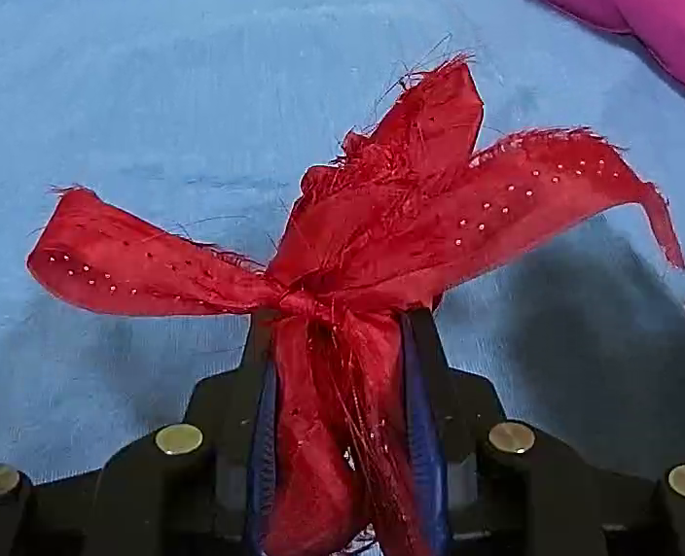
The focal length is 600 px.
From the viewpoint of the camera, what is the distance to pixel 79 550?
7.3cm

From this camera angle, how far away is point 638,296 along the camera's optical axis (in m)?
0.25

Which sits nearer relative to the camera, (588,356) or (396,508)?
(396,508)

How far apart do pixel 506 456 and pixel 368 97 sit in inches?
11.81

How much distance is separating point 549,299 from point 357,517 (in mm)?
169

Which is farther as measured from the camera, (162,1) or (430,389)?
(162,1)

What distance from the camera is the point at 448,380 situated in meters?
0.10

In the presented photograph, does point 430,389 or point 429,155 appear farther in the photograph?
point 429,155

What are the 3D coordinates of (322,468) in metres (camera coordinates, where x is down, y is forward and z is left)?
(0.037, 0.111, 0.004)

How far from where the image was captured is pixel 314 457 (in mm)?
112

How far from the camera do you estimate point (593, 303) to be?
0.25 meters

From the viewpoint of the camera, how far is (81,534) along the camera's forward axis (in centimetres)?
7.2

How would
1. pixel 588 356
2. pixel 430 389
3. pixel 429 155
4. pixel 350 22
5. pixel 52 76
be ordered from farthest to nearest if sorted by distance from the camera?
pixel 350 22 > pixel 52 76 > pixel 588 356 > pixel 429 155 > pixel 430 389

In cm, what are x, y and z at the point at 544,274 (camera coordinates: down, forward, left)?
(0.0, 26.0, -9.1)

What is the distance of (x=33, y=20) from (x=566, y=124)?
0.42 m

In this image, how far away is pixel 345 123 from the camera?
0.33m

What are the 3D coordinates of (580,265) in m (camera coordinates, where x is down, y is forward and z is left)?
(-0.003, 0.263, -0.111)

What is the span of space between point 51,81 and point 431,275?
1.136 ft

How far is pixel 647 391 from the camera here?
22.2 centimetres

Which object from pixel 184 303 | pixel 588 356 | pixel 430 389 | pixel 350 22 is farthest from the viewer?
pixel 350 22

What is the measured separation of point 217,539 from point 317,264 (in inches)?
2.57

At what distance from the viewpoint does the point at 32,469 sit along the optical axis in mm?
191

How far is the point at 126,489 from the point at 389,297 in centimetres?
6.6
